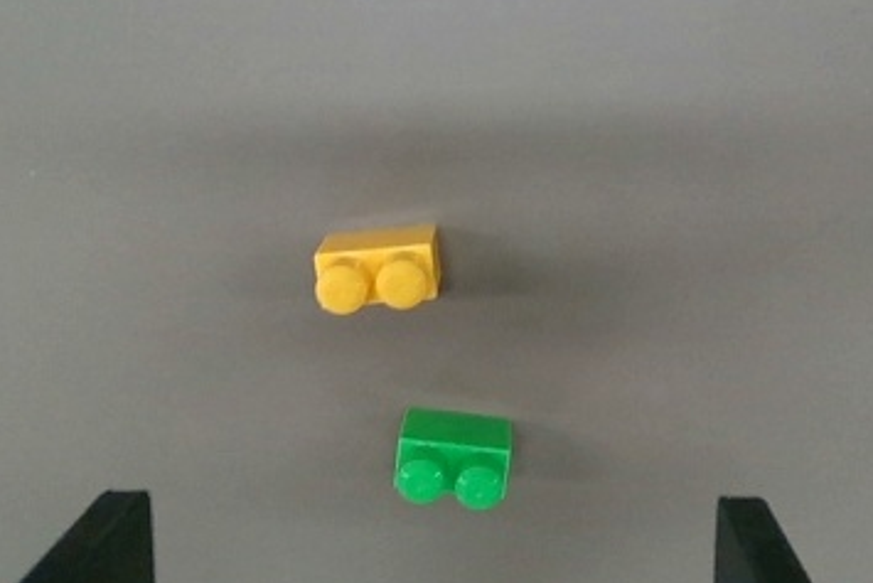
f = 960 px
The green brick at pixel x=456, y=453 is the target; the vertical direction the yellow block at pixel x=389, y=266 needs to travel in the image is down.
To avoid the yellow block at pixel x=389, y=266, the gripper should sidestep right.
